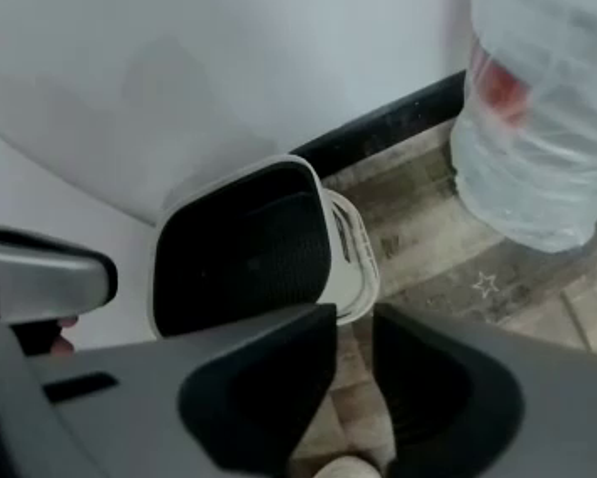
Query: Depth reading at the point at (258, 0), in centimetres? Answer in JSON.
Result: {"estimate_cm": 19.4}
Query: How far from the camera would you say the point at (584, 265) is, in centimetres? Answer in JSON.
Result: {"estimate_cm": 23.2}
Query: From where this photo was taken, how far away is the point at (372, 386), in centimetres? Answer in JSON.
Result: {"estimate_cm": 34.5}
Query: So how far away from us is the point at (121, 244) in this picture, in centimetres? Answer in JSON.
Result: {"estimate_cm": 42.9}
